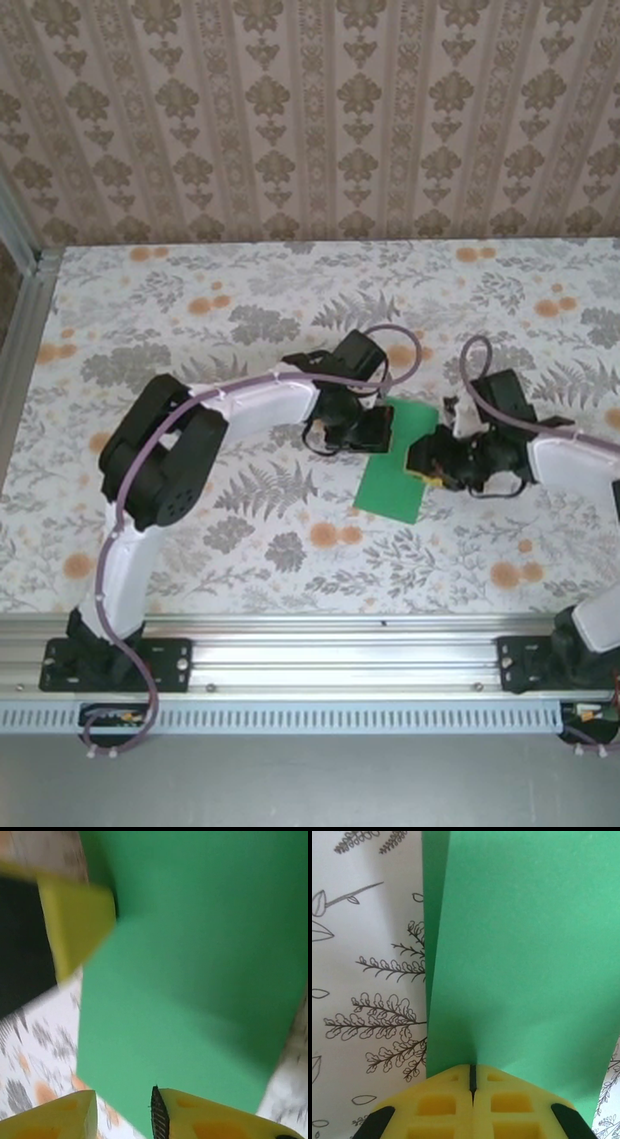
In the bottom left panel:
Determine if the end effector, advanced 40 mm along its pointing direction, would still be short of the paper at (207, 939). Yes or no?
no

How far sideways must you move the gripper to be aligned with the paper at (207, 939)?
right 2.7 cm

